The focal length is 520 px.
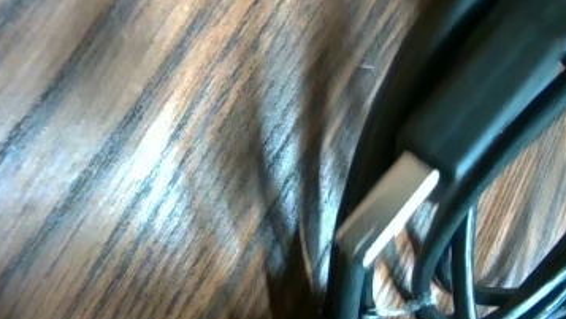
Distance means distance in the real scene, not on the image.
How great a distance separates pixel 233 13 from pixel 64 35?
0.023 meters

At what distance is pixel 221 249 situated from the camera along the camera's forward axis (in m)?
0.084

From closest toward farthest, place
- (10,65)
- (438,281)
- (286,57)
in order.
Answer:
(10,65), (286,57), (438,281)

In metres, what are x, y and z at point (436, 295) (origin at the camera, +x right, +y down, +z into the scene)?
(0.037, 0.033, 0.119)

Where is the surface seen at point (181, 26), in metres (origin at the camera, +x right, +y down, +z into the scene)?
(-0.014, -0.018, 0.073)

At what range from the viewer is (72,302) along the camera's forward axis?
72 millimetres

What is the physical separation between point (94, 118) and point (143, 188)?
12 mm

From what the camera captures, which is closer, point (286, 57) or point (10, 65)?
point (10, 65)

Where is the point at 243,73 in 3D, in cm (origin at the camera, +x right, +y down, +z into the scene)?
(-0.6, -1.3, 8.0)

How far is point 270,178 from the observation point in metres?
0.087

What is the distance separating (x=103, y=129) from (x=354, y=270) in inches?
1.66

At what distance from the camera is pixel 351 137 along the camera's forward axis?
96 millimetres

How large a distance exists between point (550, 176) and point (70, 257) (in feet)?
0.441

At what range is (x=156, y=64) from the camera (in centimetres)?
7.2

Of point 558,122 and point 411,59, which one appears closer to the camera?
point 411,59

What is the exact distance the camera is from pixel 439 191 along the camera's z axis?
8.1 cm

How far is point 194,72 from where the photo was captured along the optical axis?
7.5 cm

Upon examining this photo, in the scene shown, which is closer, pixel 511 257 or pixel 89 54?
pixel 89 54

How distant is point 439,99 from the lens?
78 mm

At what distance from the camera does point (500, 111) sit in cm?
7.6

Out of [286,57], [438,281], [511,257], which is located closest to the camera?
[286,57]

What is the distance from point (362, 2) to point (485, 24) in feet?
0.075

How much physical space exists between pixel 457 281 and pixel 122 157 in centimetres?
6.7
